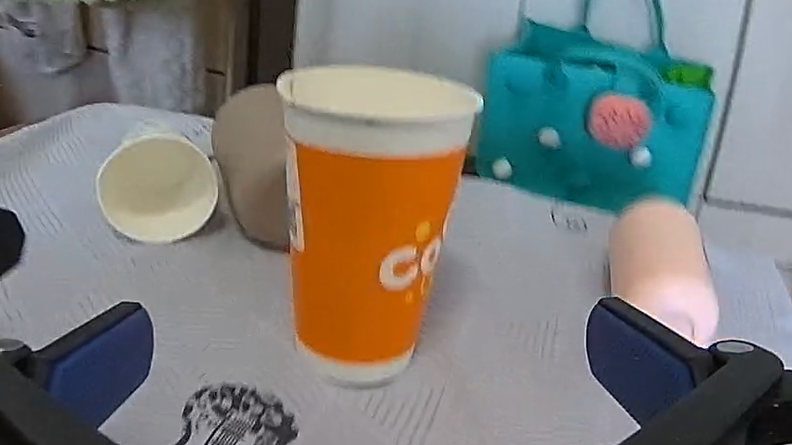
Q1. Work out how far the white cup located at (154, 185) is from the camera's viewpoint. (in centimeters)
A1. About 39.9 cm from the camera.

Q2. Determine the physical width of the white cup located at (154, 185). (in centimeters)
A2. Maybe 7.5 cm.

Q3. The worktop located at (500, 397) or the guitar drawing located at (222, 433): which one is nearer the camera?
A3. The closer one is the guitar drawing.

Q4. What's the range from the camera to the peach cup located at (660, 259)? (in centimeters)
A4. The depth is 34.1 cm.

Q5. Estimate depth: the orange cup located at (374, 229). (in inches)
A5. It's about 10.7 in away.

